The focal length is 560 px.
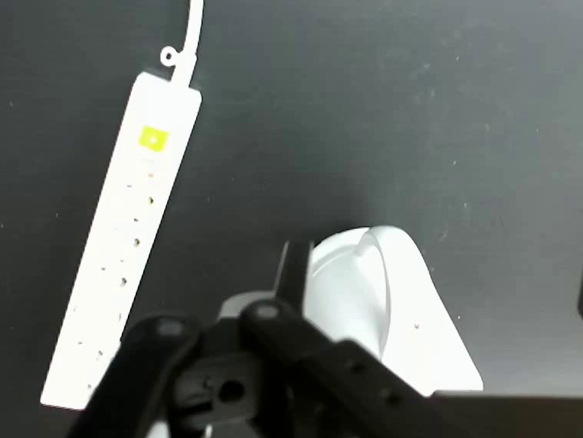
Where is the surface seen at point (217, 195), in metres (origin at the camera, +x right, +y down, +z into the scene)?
(-0.066, -0.021, 0.514)

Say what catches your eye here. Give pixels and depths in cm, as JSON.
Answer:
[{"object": "power strip", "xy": [121, 240], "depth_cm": 49.7}]

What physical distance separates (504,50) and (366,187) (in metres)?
0.174

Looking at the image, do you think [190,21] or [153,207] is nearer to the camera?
[190,21]

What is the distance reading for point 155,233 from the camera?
1.719 feet

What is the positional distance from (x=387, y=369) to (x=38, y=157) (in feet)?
1.486

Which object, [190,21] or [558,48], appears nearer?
[190,21]

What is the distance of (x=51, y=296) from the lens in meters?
0.540

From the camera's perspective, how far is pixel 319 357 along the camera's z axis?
0.315 ft

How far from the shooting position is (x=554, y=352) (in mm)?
651

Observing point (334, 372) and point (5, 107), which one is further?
point (5, 107)

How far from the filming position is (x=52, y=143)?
1.559 feet

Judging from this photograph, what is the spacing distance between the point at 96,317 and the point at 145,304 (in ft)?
0.163

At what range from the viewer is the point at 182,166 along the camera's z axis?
49.8 centimetres

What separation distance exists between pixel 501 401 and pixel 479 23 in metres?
0.443

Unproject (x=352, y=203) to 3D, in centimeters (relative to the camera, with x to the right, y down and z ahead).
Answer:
(5.9, -1.5, 53.2)

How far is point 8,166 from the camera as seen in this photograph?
0.480 m

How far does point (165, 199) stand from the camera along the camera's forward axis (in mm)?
494
